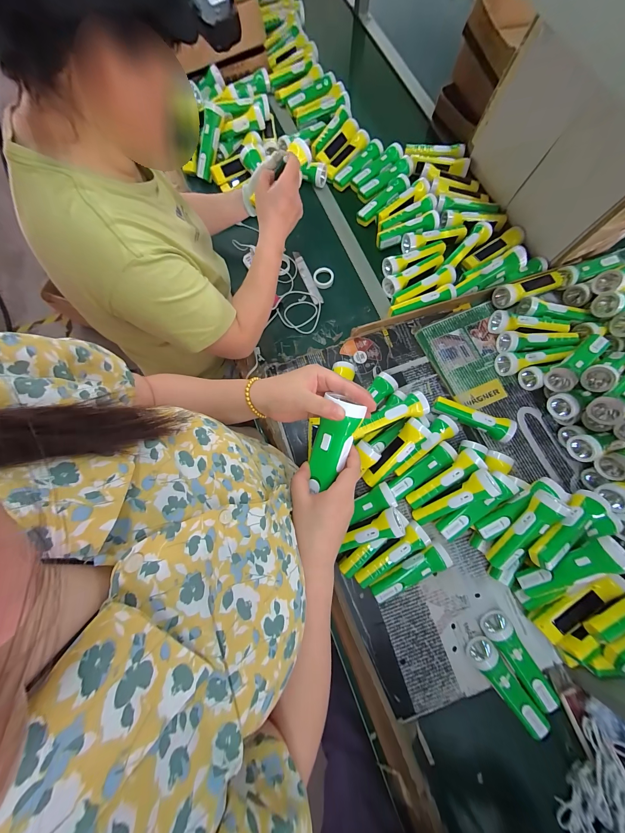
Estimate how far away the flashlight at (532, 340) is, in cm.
67.8
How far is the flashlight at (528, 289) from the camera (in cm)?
70.9
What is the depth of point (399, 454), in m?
0.568
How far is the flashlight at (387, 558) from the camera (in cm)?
58.5
